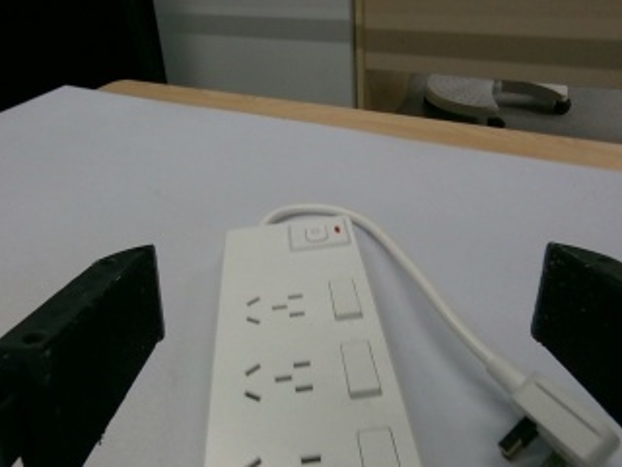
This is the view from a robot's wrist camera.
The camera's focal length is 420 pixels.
In this image, the depth of the spot at (205, 374) is roughly 9 inches.
Ranking the spot at (403, 287) and the spot at (131, 432) by depth, the farther comes out as the spot at (403, 287).
Relative to the camera, the spot at (514, 117) sits at a depth of 73 inches.
The spot at (496, 448) is at a depth of 7 inches.
Looking at the spot at (302, 331) and the spot at (385, 308), the camera sits closer to the spot at (302, 331).
The estimated distance from the spot at (385, 308) to the spot at (205, 374) is 4 inches.
